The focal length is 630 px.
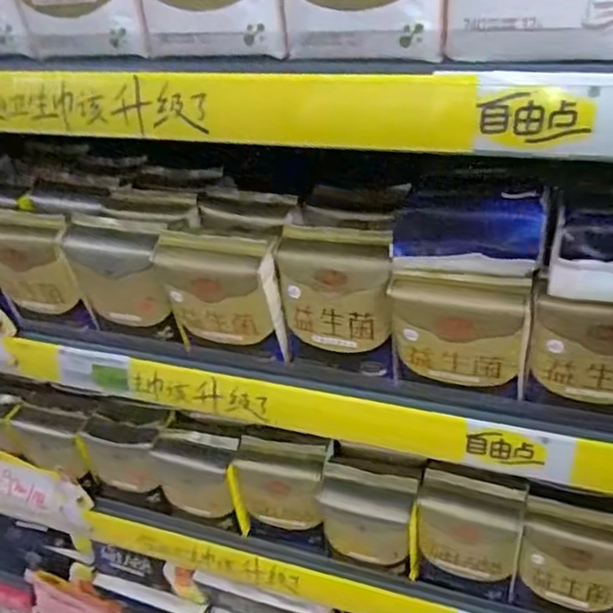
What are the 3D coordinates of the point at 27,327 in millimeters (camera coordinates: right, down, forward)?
(-261, 20, 595)

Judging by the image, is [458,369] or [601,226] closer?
[601,226]

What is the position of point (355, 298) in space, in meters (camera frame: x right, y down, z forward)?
(0.035, -0.005, 0.446)

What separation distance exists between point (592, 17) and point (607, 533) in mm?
413

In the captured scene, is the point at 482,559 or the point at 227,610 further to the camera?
the point at 227,610

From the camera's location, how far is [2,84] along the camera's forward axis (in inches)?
17.04

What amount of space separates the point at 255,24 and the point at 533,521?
1.479ft

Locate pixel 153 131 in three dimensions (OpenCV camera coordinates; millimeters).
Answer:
(-98, -112, 406)

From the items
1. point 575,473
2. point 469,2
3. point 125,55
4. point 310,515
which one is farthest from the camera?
point 310,515

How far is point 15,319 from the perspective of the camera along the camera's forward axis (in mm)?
592

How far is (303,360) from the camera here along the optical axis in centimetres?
51.2

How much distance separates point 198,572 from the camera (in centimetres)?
71.1

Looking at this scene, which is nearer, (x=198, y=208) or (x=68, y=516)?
(x=198, y=208)

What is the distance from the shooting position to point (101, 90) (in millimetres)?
407

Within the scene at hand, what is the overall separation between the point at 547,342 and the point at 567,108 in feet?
0.492

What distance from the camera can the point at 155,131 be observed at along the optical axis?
40.5 centimetres

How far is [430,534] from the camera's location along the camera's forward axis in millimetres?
568

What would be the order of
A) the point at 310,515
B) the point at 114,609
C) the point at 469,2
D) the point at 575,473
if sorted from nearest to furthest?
1. the point at 469,2
2. the point at 575,473
3. the point at 310,515
4. the point at 114,609

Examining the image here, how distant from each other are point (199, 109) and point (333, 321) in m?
0.173

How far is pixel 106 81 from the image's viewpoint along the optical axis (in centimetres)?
40.5

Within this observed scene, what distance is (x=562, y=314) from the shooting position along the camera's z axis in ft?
1.251

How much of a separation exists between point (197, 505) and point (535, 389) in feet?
1.272

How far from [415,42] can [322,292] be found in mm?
182
